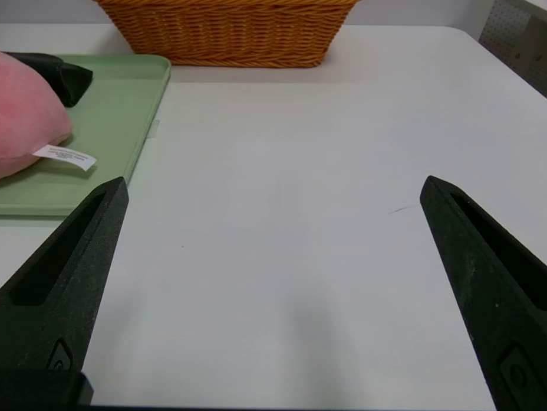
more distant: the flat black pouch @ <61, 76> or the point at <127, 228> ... the flat black pouch @ <61, 76>
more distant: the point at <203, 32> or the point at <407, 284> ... the point at <203, 32>
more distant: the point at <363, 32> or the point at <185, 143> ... the point at <363, 32>
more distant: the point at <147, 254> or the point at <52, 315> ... the point at <147, 254>
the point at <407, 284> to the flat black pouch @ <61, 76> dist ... 0.34 m
